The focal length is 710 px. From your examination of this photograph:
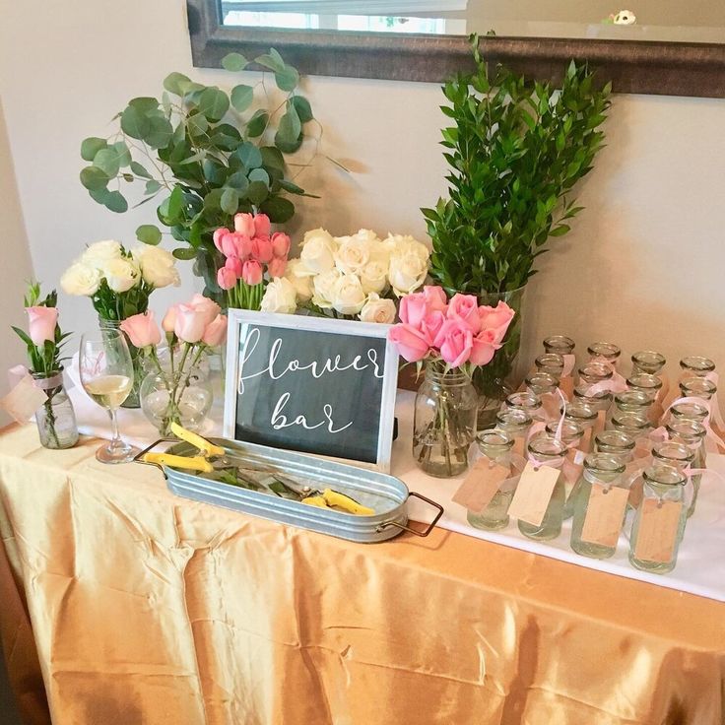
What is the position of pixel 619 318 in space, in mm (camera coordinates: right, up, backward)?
(440, 75, -1215)

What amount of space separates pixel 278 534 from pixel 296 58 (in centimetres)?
83

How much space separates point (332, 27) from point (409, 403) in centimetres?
66

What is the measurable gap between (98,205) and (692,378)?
1.27m

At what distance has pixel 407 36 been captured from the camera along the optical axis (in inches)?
45.6

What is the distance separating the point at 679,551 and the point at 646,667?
6.8 inches

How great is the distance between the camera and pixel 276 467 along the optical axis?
1.07 meters

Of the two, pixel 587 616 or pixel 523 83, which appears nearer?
pixel 587 616

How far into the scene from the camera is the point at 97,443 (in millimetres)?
1171

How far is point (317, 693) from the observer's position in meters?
1.04

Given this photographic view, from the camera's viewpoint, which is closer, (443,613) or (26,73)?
(443,613)

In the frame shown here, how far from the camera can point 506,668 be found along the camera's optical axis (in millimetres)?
878

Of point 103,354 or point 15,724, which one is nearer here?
point 103,354

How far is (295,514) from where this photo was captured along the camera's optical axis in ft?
3.14

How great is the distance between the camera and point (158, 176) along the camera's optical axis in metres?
1.49

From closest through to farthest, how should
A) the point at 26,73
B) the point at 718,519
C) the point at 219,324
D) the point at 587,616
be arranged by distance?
the point at 587,616 < the point at 718,519 < the point at 219,324 < the point at 26,73

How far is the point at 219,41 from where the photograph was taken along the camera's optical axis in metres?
1.29

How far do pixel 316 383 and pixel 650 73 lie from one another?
68 centimetres

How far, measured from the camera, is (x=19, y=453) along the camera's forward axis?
3.73ft

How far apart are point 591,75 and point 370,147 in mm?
399

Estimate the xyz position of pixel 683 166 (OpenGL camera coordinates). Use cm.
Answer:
(49, 30, -109)

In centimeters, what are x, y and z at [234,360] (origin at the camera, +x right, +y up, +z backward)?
(-20, 0, -111)

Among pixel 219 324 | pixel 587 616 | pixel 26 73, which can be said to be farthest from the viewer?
pixel 26 73
